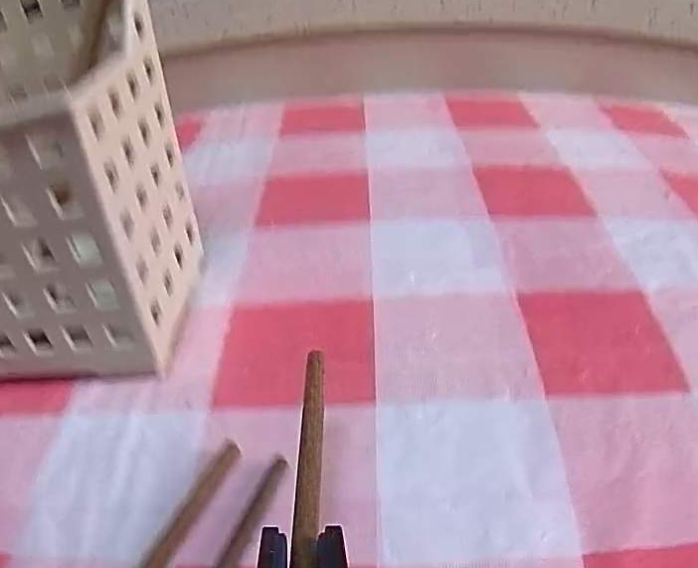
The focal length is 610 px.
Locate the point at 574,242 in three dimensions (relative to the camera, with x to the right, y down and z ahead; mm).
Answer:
(103, -22, 270)

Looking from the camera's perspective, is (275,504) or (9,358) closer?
(275,504)

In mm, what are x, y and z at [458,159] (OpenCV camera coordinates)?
(63, -72, 345)

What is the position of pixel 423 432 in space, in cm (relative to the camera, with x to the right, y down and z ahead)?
(2.4, 4.6, 18.7)

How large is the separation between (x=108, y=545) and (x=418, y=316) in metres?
0.138

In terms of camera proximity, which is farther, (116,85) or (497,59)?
(497,59)

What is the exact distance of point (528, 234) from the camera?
0.910 ft

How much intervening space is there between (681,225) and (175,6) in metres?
0.342

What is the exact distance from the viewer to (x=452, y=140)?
1.202 feet

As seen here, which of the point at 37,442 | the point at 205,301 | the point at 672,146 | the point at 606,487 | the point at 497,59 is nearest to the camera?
the point at 606,487

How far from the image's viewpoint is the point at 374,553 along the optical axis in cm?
15.3

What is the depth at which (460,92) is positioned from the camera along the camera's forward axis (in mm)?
440

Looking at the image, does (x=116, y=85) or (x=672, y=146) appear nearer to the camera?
(x=116, y=85)

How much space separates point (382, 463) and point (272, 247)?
132 mm

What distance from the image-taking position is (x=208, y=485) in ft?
0.571

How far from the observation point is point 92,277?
0.609 ft

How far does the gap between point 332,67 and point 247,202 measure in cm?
16.4

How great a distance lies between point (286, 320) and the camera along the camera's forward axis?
237 millimetres

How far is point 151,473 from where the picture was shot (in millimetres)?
180

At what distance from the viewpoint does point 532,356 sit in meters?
0.211

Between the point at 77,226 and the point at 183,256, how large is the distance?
7.0cm

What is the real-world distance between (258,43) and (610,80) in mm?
261

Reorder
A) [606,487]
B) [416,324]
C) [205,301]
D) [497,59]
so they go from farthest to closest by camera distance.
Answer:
[497,59] → [205,301] → [416,324] → [606,487]
